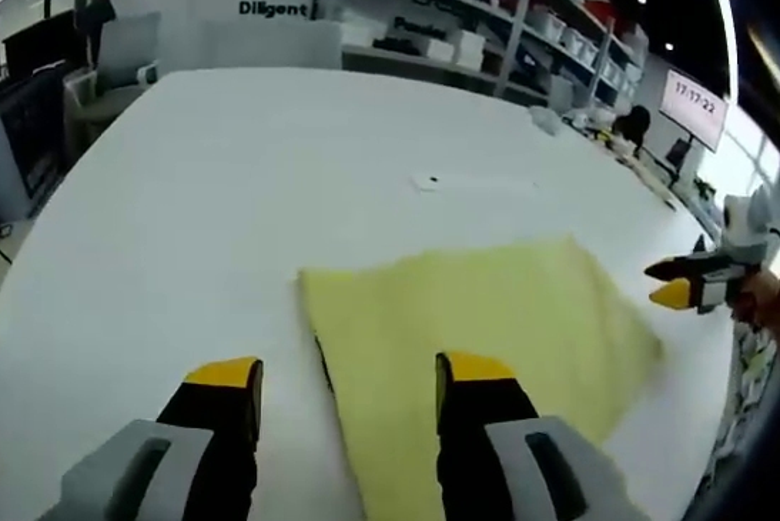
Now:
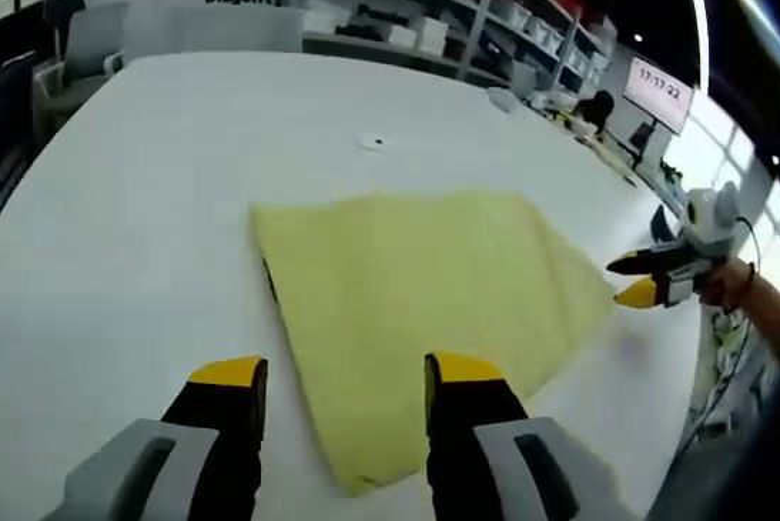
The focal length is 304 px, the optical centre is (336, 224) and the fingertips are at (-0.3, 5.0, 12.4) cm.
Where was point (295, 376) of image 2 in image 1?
[342, 444]
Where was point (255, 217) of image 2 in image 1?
[305, 286]
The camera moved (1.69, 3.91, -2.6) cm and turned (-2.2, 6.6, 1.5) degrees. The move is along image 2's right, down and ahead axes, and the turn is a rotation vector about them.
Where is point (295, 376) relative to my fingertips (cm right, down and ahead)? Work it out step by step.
Same point in image 1: (342, 444)
Lens distortion: too large to triangulate
Estimated depth ≈ 15.8 cm
Right of the camera ≈ -2.3 cm
Down from the camera ≈ 8.7 cm
From the fingertips = (right, down, depth) − fingertips = (-2.3, 8.7, 15.8) − (-0.3, 5.0, 12.4) = (-2.0, 3.7, 3.4) cm
Would the fingertips close on that exact spot? no
